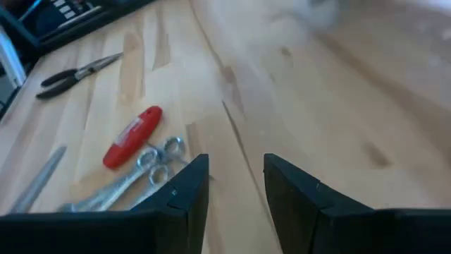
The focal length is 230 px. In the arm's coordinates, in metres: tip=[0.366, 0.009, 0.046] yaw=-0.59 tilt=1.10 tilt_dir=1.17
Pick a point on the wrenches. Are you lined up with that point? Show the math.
Wrenches: pixel (141, 173)
Spot straight below the gripper: (272, 209)
Error right in the image: about -0.108 m
Error up in the image: about 0.041 m
Image right, in the arm's axes = (cos(yaw), sin(yaw)) = (cos(-0.59), sin(-0.59)) = (0.831, -0.556)
Image up, in the arm's axes = (-sin(yaw), cos(yaw)) = (0.556, 0.831)
Move = error right * image right + error up * image up = -0.108 * (0.831, -0.556) + 0.041 * (0.556, 0.831) = (-0.067, 0.094) m
Goal = tip + move = (0.366, 0.009) + (-0.067, 0.094) = (0.299, 0.103) m
Length of the move = sqrt((-0.067)^2 + 0.094^2) = 0.115 m
Lined up (within 0.02 m)? 0.115 >= 0.02, so no
